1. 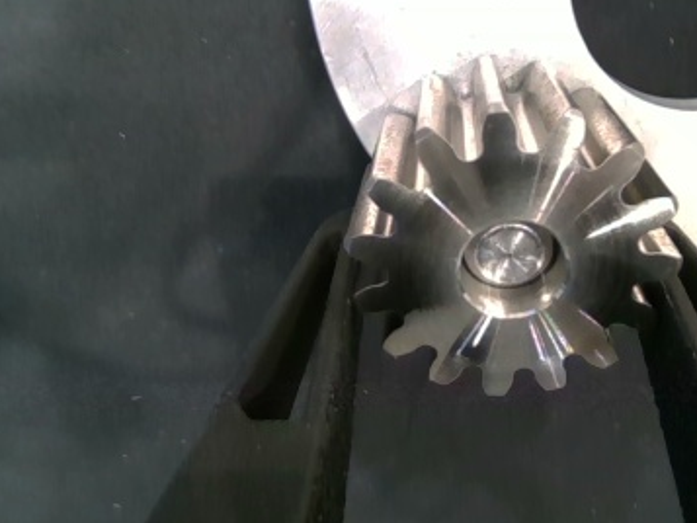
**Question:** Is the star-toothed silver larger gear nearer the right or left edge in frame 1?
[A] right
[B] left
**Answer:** [A] right

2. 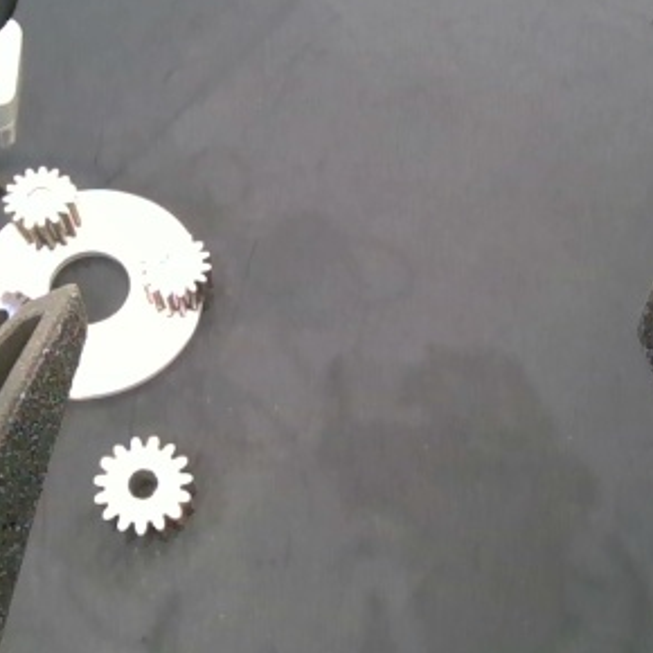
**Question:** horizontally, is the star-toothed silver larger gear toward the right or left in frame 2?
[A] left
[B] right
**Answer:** [A] left

